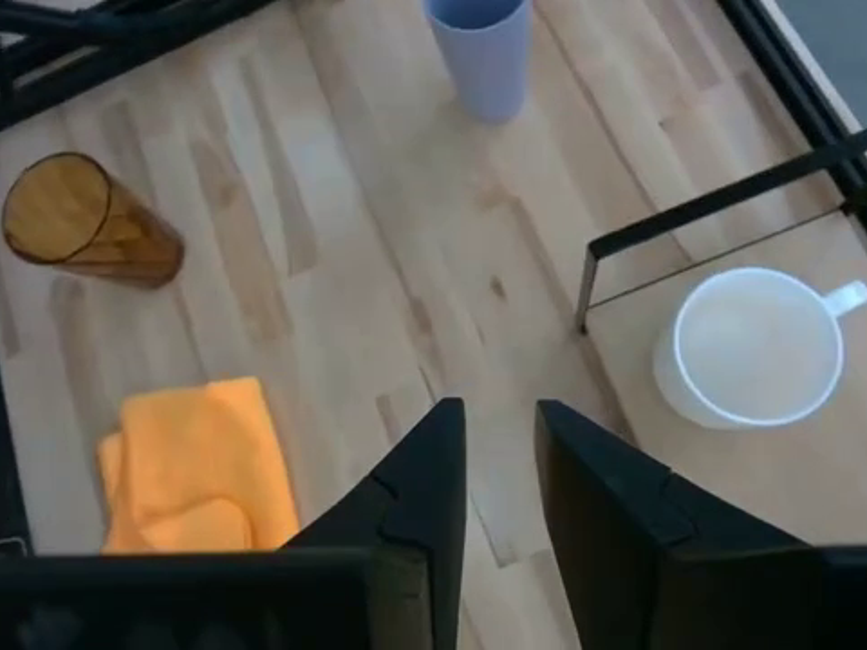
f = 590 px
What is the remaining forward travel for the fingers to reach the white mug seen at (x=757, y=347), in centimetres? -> About 24.2 cm
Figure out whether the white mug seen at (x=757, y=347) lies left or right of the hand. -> Right
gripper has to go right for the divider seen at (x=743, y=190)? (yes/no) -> Yes
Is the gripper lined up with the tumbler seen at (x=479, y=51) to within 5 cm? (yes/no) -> No
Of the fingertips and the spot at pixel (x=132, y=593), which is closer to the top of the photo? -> The fingertips
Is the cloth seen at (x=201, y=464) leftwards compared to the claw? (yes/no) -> Yes
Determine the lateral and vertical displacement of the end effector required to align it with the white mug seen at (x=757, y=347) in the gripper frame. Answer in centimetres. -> 17.6 cm to the right, 8.7 cm down
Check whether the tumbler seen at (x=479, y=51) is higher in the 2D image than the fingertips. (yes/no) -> Yes
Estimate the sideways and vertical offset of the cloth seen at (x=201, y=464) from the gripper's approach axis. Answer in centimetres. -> 21.5 cm to the left, 21.5 cm down
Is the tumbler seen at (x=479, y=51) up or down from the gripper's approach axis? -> Up
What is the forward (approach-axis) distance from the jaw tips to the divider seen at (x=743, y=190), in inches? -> About 7.8 in
